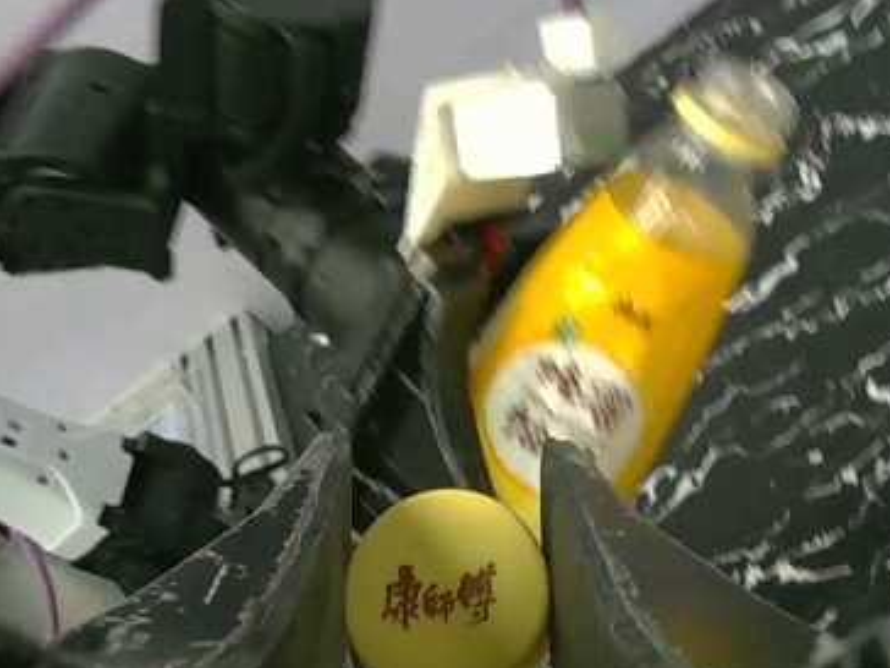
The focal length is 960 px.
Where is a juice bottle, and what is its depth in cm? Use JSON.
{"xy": [600, 336], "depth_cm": 27.2}
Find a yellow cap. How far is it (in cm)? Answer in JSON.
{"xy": [448, 586], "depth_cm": 12.0}
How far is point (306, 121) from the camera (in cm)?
31.8
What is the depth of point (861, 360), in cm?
51.8
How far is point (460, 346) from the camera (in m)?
0.288
